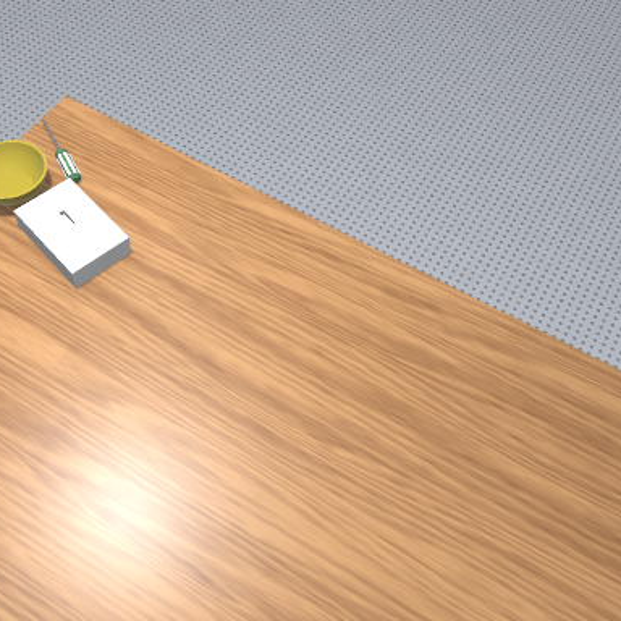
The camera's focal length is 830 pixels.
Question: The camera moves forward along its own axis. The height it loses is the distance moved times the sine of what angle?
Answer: 57°

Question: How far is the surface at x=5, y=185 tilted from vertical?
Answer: 89°

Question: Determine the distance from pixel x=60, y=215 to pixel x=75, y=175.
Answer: 7cm

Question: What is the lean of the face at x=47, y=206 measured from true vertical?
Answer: 90°

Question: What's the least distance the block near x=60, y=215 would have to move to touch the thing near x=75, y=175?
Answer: 1cm

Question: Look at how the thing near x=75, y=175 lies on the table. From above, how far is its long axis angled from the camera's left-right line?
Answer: 60°

